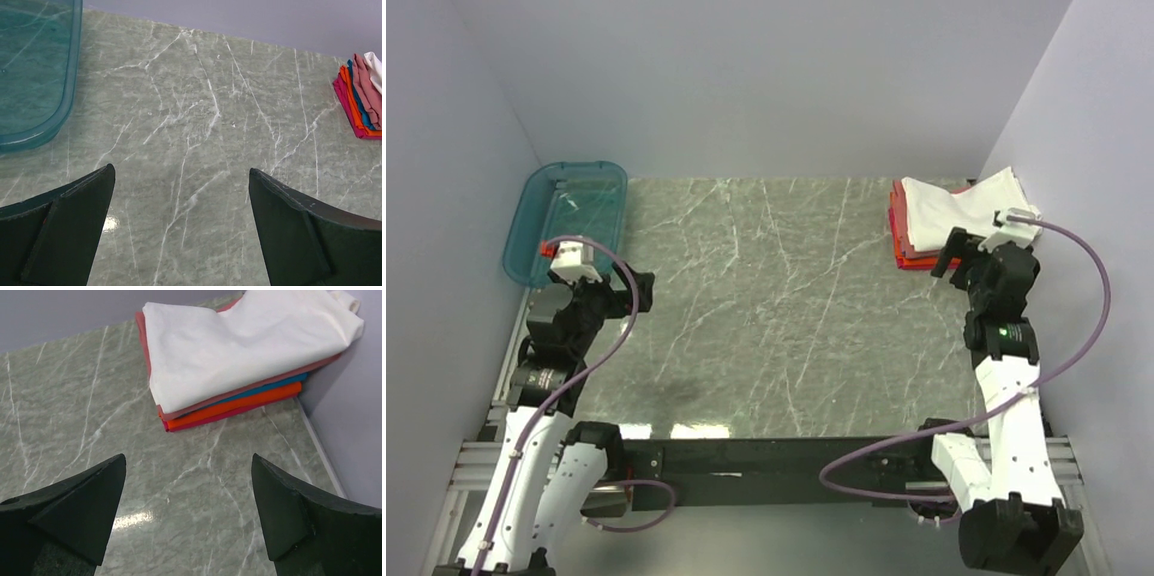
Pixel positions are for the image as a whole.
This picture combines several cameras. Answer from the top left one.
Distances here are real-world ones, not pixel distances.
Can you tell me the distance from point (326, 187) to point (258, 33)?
1.450ft

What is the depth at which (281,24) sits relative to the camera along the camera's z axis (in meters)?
0.631

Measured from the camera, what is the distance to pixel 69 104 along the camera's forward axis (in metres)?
0.327

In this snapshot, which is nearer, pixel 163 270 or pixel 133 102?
pixel 163 270

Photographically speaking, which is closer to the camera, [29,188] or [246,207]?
[29,188]

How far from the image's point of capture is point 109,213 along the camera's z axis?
351 mm

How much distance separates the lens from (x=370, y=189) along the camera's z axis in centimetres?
53.6

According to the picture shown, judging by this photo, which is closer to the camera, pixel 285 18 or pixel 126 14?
pixel 126 14

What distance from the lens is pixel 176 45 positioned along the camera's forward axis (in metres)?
0.555

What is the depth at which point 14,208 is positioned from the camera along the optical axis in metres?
0.080

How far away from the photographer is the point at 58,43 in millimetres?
458

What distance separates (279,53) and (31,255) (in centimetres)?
73.7

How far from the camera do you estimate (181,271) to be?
345 millimetres

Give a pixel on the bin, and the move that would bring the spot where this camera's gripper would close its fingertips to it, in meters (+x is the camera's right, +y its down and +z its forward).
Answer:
(35, 114), offset (-0.249, -0.068, 0.233)

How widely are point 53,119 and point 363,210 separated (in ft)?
2.023

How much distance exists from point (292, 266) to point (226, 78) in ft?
1.688

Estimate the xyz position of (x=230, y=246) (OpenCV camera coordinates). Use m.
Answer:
(0.066, 0.168, 0.383)

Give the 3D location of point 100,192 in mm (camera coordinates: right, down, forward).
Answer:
(-49, 26, 126)
